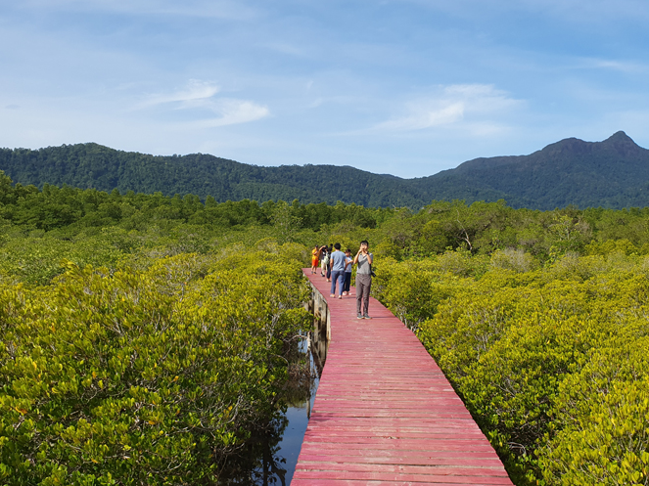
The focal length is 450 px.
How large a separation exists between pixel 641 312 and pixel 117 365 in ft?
33.8

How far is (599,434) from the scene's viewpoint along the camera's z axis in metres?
4.09

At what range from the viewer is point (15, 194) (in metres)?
63.4

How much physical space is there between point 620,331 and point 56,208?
61.4m

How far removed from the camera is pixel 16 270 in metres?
18.7

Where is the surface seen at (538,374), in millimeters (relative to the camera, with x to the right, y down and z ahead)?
(3082, 1886, 6278)

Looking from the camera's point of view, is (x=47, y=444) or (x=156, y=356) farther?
(x=156, y=356)

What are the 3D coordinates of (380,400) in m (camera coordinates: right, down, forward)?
(0.74, 2.06, 5.92)

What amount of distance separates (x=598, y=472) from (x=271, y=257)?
19197 mm

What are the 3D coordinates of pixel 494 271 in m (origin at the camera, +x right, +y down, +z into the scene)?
(7.50, 1.25, 19.35)

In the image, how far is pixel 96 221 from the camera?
55.2m

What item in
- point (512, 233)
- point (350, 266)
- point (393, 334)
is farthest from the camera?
point (512, 233)

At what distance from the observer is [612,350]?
5.84 metres

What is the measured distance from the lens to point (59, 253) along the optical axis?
23666 mm

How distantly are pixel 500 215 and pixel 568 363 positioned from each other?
3682 centimetres

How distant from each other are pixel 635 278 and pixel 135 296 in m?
14.7

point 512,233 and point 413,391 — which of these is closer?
point 413,391

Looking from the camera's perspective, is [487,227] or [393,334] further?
[487,227]

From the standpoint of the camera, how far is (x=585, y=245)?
35.5 meters

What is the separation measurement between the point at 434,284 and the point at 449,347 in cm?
941

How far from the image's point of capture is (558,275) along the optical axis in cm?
1925

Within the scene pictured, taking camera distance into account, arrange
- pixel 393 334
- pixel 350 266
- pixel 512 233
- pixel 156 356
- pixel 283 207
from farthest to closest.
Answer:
pixel 283 207 > pixel 512 233 > pixel 350 266 > pixel 393 334 > pixel 156 356

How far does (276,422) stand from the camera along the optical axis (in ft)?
33.7
